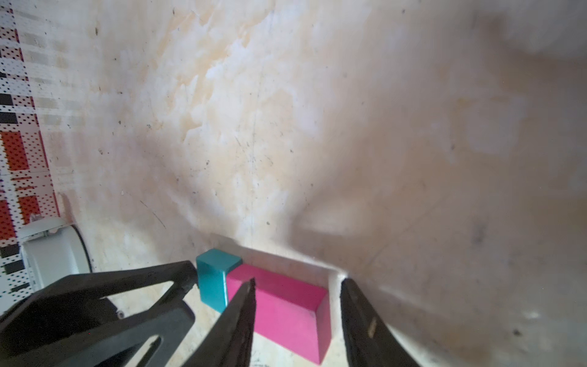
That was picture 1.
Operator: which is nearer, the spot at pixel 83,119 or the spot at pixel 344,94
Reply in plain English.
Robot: Measured from the camera, the closer of the spot at pixel 83,119 and the spot at pixel 344,94 is the spot at pixel 344,94.
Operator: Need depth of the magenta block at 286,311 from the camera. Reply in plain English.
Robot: Looking through the camera, the magenta block at 286,311 is about 10.1 cm away.
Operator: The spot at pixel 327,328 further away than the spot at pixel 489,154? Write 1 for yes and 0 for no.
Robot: 1
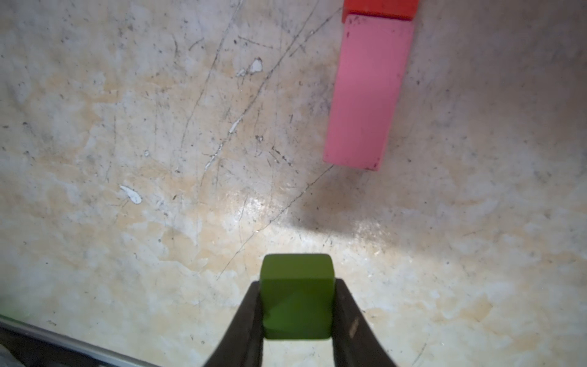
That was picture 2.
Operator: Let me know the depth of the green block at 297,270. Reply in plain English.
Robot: The range from the camera to the green block at 297,270 is 8.8 cm.
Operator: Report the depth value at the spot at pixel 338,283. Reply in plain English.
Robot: The camera's distance to the spot at pixel 338,283 comes out to 9.0 cm.
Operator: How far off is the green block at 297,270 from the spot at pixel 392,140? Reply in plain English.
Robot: The Euclidean distance from the spot at pixel 392,140 to the green block at 297,270 measures 8.0 cm.
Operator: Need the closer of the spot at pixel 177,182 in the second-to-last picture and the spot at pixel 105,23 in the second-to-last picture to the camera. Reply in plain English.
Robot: The nearer to the camera, of the spot at pixel 177,182 in the second-to-last picture and the spot at pixel 105,23 in the second-to-last picture, is the spot at pixel 177,182 in the second-to-last picture.
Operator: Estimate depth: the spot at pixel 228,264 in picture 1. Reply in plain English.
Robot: The spot at pixel 228,264 in picture 1 has a depth from the camera of 12.9 cm.
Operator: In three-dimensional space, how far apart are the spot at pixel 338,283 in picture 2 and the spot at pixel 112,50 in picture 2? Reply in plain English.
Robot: Measured in 3D, the distance from the spot at pixel 338,283 in picture 2 to the spot at pixel 112,50 in picture 2 is 17.3 cm.
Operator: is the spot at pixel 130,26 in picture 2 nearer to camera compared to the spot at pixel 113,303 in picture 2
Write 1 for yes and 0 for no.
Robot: 1
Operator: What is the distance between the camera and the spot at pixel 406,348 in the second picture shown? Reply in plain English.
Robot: In camera coordinates, the spot at pixel 406,348 in the second picture shown has a depth of 14.4 cm.
